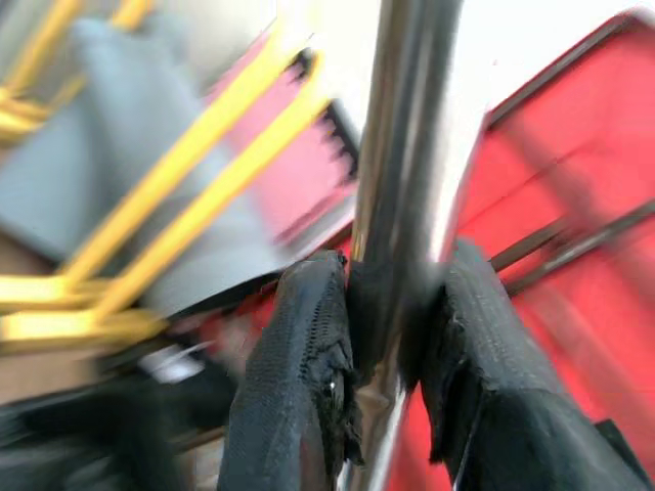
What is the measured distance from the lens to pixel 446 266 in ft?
0.238

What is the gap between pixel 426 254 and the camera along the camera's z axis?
68 mm

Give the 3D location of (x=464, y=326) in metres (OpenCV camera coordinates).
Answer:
(0.022, 0.014, 0.067)

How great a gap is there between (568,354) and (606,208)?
207 millimetres

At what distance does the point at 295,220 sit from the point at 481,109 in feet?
2.740

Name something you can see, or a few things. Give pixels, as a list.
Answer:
- shiny metal handle (410, 132)

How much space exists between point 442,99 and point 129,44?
3.262 ft

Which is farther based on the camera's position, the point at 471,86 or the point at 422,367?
the point at 422,367

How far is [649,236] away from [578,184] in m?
0.114

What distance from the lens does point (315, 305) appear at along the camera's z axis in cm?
7.5

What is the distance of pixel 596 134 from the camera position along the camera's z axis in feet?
2.010

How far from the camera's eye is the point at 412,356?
0.263 feet

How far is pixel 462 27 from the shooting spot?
5.8 cm

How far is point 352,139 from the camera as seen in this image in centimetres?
87.9

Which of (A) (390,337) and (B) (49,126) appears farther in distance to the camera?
(B) (49,126)

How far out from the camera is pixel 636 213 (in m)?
0.543

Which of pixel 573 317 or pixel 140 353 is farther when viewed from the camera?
pixel 140 353

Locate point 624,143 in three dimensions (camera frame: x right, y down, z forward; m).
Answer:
(0.420, -0.138, 0.584)
